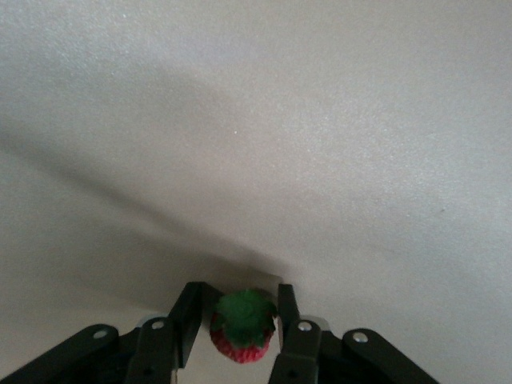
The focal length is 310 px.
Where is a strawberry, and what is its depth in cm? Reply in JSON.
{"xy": [242, 328], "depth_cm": 13.8}
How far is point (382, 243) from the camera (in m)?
0.157
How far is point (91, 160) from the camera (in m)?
0.137
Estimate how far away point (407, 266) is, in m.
0.160
